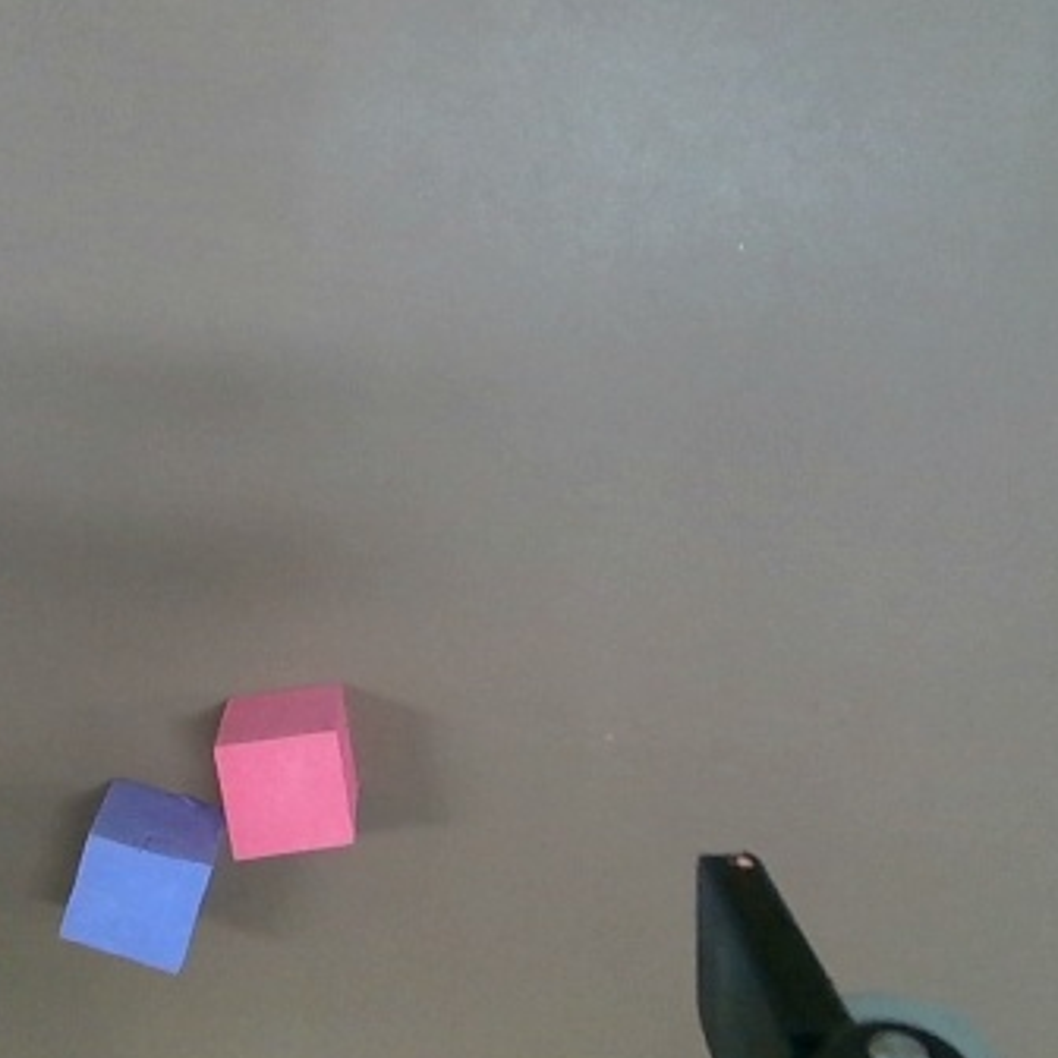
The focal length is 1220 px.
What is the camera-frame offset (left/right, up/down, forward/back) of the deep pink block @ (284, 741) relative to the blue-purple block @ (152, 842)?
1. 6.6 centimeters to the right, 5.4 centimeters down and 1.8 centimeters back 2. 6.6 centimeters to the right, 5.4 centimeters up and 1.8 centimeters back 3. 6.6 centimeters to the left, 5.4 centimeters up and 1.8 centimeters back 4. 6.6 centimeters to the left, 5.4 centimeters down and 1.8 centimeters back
2

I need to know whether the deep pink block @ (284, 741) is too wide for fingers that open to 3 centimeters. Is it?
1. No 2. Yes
2

